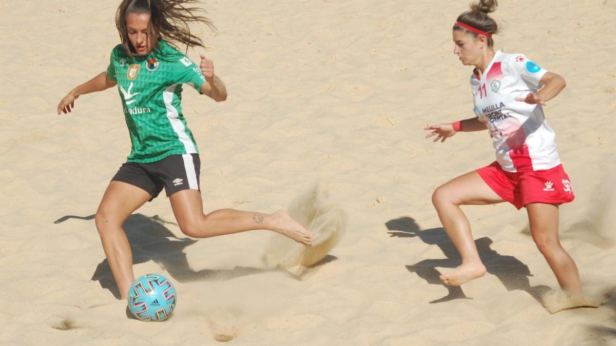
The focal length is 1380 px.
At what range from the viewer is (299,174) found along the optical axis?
12289 millimetres

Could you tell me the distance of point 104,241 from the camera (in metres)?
8.32

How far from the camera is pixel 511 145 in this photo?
796 cm

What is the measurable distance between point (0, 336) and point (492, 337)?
263 cm

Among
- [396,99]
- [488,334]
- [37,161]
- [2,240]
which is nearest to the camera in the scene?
[488,334]

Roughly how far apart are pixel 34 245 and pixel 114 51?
193cm

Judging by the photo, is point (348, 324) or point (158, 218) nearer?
point (348, 324)

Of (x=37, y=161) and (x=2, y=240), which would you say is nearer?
(x=2, y=240)

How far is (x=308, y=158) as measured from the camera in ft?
42.1

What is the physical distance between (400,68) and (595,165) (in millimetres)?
5552

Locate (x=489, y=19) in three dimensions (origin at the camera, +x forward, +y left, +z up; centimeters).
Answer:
(803, -106, 90)

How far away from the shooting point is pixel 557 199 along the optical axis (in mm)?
7691

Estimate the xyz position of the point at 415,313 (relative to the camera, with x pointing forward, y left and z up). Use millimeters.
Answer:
(7918, -616, -813)

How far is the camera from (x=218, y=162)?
1298 cm

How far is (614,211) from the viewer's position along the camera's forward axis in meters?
9.93

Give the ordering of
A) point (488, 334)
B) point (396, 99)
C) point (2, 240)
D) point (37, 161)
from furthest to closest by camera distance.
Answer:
point (396, 99)
point (37, 161)
point (2, 240)
point (488, 334)

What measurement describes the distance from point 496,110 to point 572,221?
2.38m

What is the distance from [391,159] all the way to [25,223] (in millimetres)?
3703

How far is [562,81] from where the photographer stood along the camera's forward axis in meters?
7.15

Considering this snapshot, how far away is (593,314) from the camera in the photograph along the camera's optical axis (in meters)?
7.46

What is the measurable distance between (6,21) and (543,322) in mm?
14185

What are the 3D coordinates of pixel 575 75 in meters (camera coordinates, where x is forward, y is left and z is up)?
(15.64, -3.04, 1.11)

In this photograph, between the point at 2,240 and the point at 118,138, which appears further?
the point at 118,138
